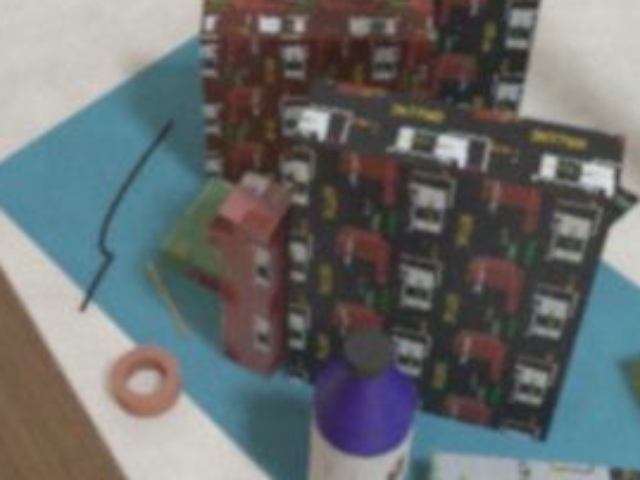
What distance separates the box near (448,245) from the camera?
88.5 cm.
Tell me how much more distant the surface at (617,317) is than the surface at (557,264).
23.8 cm.
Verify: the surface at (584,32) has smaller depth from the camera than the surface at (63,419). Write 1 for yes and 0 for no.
1
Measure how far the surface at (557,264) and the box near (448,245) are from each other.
6.7 cm.
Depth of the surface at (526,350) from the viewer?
95.5 cm.
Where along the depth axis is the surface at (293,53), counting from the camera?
103.8 cm.
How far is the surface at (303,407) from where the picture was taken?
105.3 cm.
